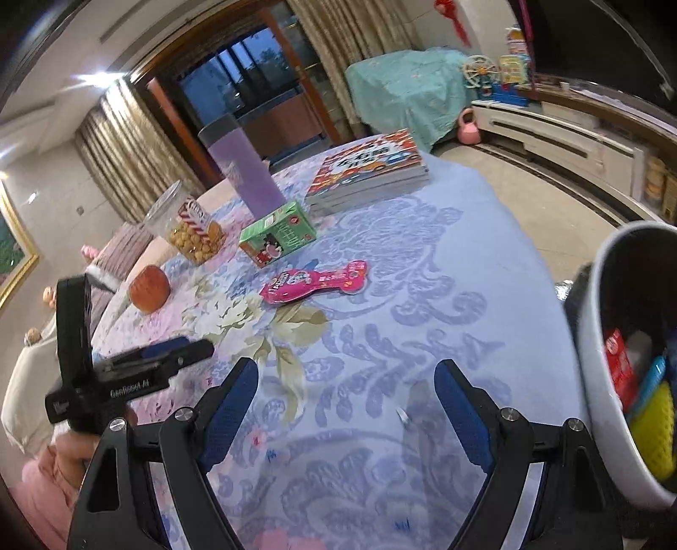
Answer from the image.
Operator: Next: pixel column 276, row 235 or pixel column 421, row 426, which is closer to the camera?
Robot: pixel column 421, row 426
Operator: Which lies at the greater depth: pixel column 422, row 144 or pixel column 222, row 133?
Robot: pixel column 422, row 144
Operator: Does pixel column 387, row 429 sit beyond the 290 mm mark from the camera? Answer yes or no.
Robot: no
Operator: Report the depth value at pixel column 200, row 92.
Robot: 2509 mm
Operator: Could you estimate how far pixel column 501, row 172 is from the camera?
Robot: 1114 mm
